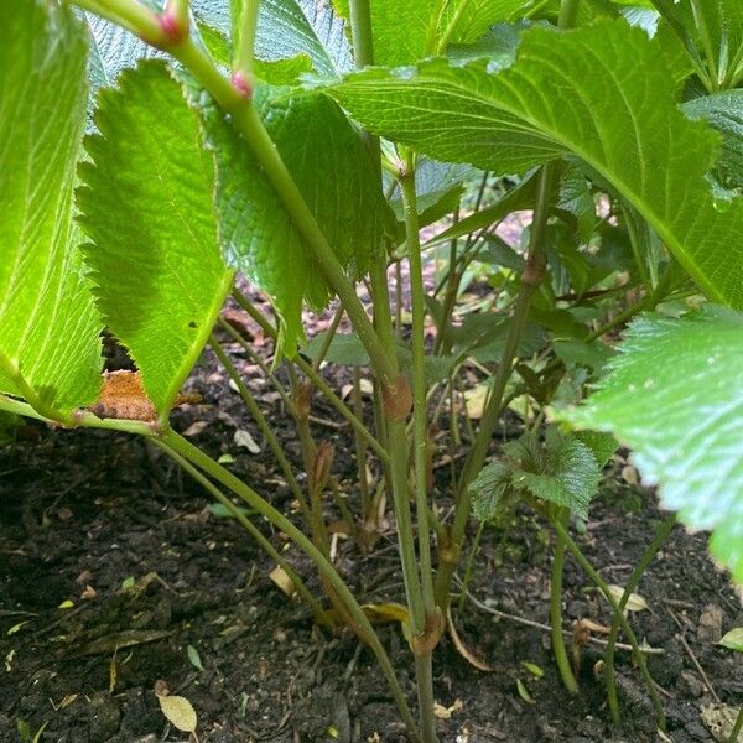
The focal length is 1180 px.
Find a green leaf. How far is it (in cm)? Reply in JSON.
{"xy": [152, 227], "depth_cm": 38.4}
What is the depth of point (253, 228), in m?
0.360
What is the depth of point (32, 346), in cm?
39.7
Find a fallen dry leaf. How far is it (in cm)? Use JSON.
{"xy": [463, 647], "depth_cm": 62.0}
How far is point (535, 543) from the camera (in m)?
0.721
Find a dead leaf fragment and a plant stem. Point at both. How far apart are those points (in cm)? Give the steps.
Dead leaf fragment: at (129, 398), depth ≈ 44.3 cm
Plant stem: at (419, 384), depth ≈ 46.5 cm
Difference in the image plane ≈ 11.0 cm
Depth difference = 46.5 - 44.3 = 2.2 cm
Straight-line distance = √(difference in the image plane² + depth difference²) = √(11.0² + 2.2²) = 11.2 cm
